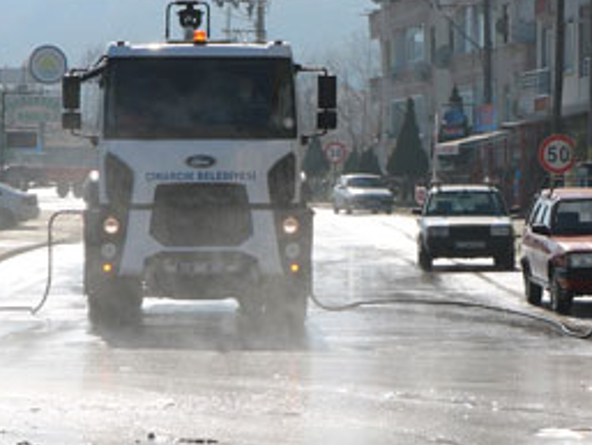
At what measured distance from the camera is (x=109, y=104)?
19706 millimetres

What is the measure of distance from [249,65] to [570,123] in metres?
44.3

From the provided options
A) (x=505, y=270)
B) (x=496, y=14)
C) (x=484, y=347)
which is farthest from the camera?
(x=496, y=14)

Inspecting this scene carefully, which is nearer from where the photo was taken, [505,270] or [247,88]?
[247,88]

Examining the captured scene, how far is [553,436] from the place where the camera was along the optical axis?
11.2 m

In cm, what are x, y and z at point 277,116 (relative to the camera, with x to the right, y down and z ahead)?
(-19, -109, 1960)

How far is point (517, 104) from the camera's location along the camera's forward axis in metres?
73.2

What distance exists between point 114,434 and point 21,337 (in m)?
8.05

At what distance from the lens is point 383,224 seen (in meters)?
60.5

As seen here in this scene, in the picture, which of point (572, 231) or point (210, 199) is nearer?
point (210, 199)

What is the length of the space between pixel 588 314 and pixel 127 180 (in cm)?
660

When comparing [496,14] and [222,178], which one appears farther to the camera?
[496,14]

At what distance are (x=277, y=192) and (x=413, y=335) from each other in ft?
6.61

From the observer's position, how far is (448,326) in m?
21.0

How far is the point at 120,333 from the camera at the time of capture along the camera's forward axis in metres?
19.5

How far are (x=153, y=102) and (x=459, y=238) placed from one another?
14882 millimetres

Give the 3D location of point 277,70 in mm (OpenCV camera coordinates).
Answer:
(-190, -1563, 19682)

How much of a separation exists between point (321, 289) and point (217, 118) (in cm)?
896

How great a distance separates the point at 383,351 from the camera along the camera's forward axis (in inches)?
688

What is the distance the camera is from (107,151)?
770 inches

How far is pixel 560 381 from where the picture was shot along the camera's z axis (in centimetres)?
1480

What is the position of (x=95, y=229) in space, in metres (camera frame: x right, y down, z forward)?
(-2.07, 0.07, 19.76)

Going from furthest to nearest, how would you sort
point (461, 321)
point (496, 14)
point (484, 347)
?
1. point (496, 14)
2. point (461, 321)
3. point (484, 347)
